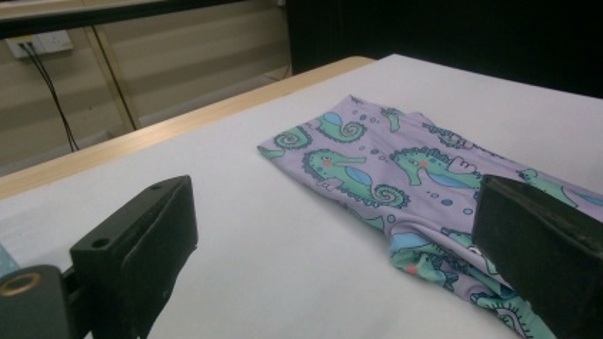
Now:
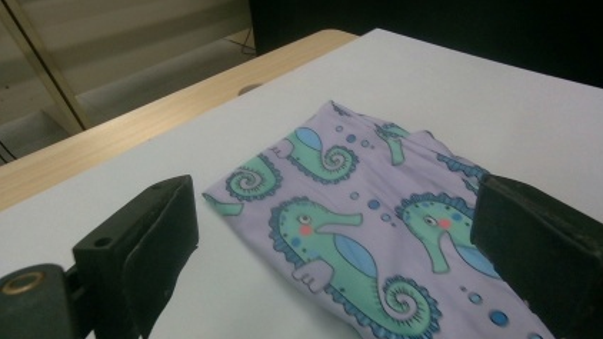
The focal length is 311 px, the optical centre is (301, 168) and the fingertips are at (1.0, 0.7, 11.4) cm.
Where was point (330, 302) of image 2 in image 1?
[339, 193]
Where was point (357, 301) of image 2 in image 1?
[357, 193]
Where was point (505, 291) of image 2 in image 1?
[455, 192]
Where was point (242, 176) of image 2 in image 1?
[284, 136]
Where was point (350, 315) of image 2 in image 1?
[351, 197]
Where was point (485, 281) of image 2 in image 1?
[443, 189]
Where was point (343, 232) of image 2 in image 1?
[352, 165]
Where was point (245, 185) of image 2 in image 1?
[286, 141]
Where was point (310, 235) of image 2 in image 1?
[330, 166]
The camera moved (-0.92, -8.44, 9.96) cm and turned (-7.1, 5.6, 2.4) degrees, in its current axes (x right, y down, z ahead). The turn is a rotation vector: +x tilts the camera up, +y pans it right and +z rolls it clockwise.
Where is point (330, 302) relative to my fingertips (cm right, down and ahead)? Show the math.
Match in image 1: (339, 193)
Lens distortion: small
With the camera's turn undone = (339, 193) rotated by (7.1, -5.6, -2.4) degrees = (309, 153)
Disparity in y = 153 - 302 = -149 px
Pixels from centre = 153 - 168 = -15 px
Depth = (focal length * move down - pixels from centre * move ahead) / disparity = (311 * (-8.44) - (-15) * 9.96) / (-149) = (-2624.84 - (-149.4)) / (-149) = -2475.44 / (-149) = 16.6 cm
Right of the camera = (x - centre x) * depth / focal length = (330 - 301) * 16.6 / 311 = 1.5 cm
Down from the camera = (y - centre y) * depth / focal length = (302 - 168) * 16.6 / 311 = 7.2 cm
Offset = (right, down, depth) - fingertips = (1.5, 7.2, 16.6) - (1.0, 0.7, 11.4) = (0.5, 6.5, 5.2) cm
Between the fingers? no
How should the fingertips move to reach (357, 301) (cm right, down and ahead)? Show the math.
Match in image 1: (357, 193)
Lens distortion: small
With the camera's turn undone = (357, 193) rotated by (7.1, -5.6, -2.4) degrees = (326, 153)
Disparity in y = 153 - 301 = -148 px
Pixels from centre = 153 - 168 = -15 px
Depth = (focal length * move down - pixels from centre * move ahead) / disparity = (311 * (-8.44) - (-15) * 9.96) / (-148) = (-2624.84 - (-149.4)) / (-148) = -2475.44 / (-148) = 16.7 cm
Right of the camera = (x - centre x) * depth / focal length = (357 - 301) * 16.7 / 311 = 3.0 cm
Down from the camera = (y - centre y) * depth / focal length = (301 - 168) * 16.7 / 311 = 7.1 cm
Offset = (right, down, depth) - fingertips = (3.0, 7.1, 16.7) - (1.0, 0.7, 11.4) = (2.0, 6.4, 5.3) cm
Between the fingers? no
